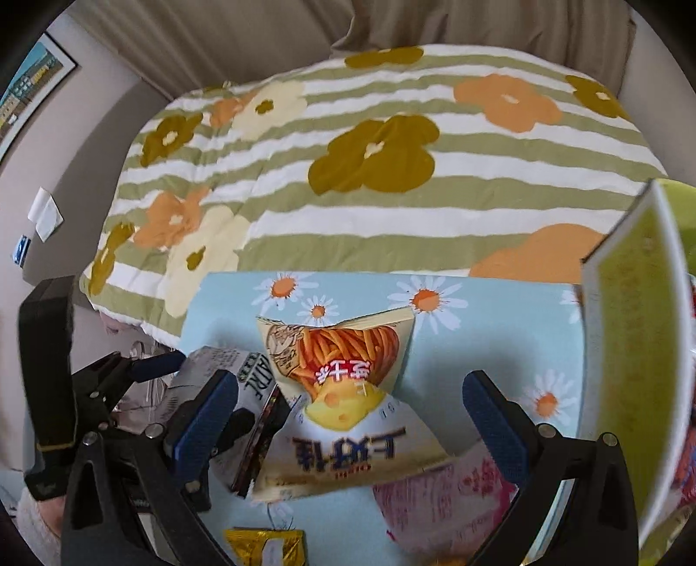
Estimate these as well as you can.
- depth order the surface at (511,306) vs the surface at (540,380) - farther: the surface at (511,306)
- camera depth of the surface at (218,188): 0.623 metres
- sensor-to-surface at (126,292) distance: 0.528 metres
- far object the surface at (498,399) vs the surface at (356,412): the surface at (356,412)
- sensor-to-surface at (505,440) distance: 0.068 metres
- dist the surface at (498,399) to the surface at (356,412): 0.068 metres
